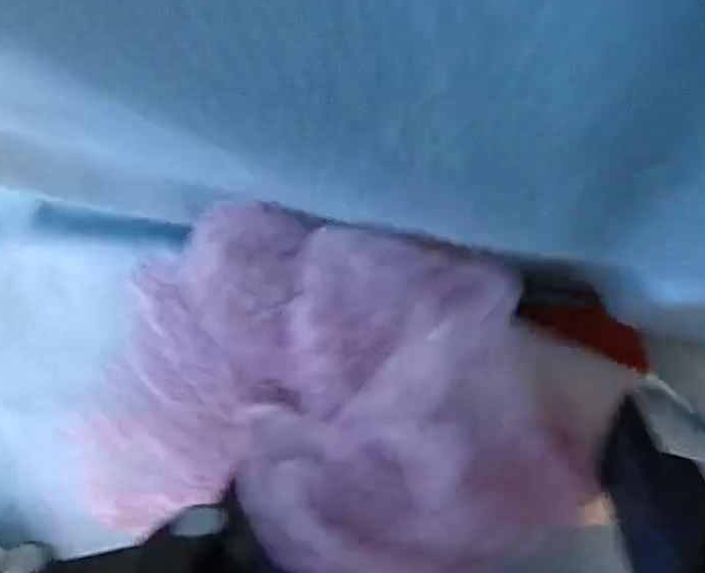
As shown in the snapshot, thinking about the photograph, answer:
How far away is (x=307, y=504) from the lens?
0.294 feet

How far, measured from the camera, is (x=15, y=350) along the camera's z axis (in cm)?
17.5

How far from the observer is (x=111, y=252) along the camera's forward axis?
0.518ft

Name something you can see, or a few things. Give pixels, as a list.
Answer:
- purple mesh puff (360,445)

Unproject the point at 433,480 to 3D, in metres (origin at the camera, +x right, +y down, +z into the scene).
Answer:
(0.012, 0.030, 0.091)

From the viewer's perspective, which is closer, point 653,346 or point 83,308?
point 653,346

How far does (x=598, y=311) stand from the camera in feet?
0.36

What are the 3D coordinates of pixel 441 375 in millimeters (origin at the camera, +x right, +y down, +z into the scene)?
(14, 14, 97)

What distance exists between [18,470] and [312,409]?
132 millimetres

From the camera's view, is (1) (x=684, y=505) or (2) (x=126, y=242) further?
(2) (x=126, y=242)

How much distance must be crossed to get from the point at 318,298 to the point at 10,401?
131 millimetres

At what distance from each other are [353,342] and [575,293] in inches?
1.67

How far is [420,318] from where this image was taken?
10.3cm

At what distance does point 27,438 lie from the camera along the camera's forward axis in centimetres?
17.3

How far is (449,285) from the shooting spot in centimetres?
10.3

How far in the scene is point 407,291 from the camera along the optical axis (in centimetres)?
10.4
